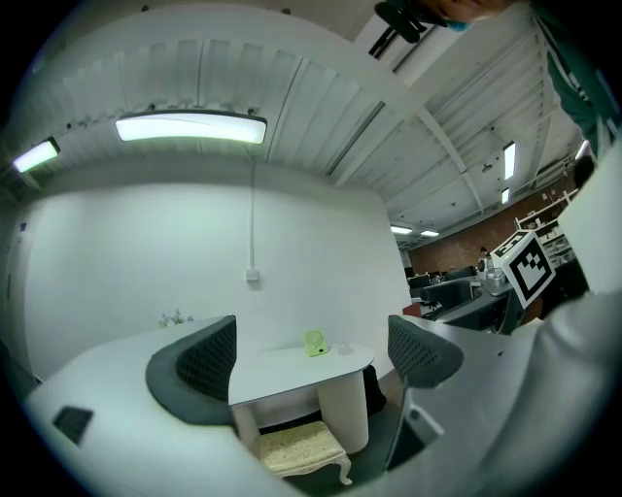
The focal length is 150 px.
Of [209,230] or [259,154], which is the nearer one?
[209,230]

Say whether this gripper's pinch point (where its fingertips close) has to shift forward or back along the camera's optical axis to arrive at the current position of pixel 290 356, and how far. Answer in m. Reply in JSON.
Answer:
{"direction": "forward", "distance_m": 0.704}

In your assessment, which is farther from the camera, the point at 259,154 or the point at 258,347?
the point at 259,154

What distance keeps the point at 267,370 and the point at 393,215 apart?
3.697m

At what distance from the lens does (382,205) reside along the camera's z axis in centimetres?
223.7

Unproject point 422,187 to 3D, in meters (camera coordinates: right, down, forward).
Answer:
(2.068, -1.131, 2.302)

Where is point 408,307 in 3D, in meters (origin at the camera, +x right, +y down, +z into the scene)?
(1.300, 0.824, 1.717)

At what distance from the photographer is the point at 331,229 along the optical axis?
1.564m

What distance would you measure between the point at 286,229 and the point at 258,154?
92.7cm

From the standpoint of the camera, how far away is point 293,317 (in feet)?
3.610

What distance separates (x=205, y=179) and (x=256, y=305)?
1250mm

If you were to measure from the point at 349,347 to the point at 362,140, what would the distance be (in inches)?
75.24

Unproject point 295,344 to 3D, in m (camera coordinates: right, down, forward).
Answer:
(-0.138, 0.770, 1.032)

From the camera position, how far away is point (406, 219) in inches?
144.81

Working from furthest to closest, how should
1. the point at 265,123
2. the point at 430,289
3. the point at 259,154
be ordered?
the point at 259,154 > the point at 265,123 > the point at 430,289

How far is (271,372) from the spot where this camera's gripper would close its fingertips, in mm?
825

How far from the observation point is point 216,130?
0.742 meters

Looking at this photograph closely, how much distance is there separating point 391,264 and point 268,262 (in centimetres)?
156.3

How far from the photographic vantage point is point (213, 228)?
1053 millimetres

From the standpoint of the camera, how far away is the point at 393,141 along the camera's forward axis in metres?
1.395

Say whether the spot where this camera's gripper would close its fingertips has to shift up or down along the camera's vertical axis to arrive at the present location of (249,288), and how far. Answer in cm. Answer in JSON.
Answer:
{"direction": "down", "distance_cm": 26.3}

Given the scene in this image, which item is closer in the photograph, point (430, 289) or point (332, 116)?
point (430, 289)

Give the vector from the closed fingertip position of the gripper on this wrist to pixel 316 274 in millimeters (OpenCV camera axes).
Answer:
(19, 193, 1201)

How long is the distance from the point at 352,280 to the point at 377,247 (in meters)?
0.651

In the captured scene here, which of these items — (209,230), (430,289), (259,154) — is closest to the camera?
(430,289)

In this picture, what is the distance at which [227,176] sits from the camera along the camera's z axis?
125.0 cm

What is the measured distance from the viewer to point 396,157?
1.648 meters
